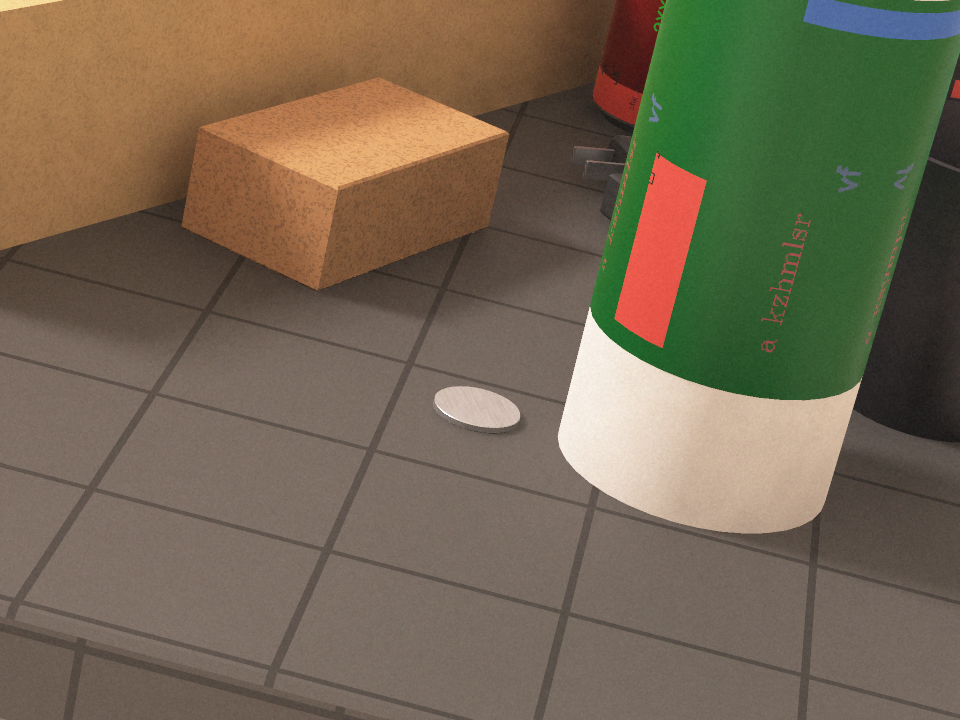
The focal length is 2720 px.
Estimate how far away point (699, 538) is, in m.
0.712
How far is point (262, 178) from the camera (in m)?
0.806
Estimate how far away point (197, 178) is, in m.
0.819
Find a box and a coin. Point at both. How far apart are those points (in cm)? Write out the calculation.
Box: pixel (343, 181), depth: about 79.7 cm
Coin: pixel (476, 409), depth: about 75.0 cm
Offset in the image plane: about 7.7 cm
Depth offset = 79.7 - 75.0 = 4.7 cm
Straight-line distance = sqrt(offset in the image plane^2 + depth offset^2) = sqrt(7.7^2 + 4.7^2) = 9.0 cm
